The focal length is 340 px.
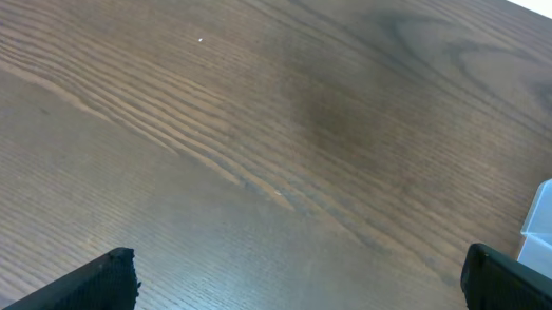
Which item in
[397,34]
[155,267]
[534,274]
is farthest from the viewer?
[397,34]

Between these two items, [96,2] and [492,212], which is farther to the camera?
[96,2]

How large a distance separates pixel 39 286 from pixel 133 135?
0.17 meters

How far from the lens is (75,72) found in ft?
1.27

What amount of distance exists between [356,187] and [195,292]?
19.1cm

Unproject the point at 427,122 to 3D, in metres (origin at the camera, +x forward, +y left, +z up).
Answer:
(0.378, -0.172, 0.036)

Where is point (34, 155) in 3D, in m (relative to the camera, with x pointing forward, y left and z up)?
(0.365, 0.250, 0.000)

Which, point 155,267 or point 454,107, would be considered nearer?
point 155,267

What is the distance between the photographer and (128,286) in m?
0.10

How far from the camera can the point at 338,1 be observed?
41.0cm

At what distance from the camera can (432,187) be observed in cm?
36.2

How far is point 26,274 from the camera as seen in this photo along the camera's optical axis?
341 mm

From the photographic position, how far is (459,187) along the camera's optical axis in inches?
14.27

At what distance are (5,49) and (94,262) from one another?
42.6 centimetres

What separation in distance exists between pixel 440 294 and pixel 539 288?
31.8 centimetres

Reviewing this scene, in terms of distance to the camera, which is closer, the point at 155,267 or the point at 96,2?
the point at 155,267

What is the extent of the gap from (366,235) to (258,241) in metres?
0.11

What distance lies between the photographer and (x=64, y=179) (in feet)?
1.18

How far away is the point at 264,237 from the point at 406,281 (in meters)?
0.15

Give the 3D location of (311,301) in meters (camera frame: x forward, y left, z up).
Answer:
(0.337, -0.035, -0.142)

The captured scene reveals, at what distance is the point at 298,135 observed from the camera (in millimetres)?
373

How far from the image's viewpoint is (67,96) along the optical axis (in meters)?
0.38

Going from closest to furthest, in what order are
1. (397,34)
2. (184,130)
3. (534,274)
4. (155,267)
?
1. (534,274)
2. (155,267)
3. (184,130)
4. (397,34)
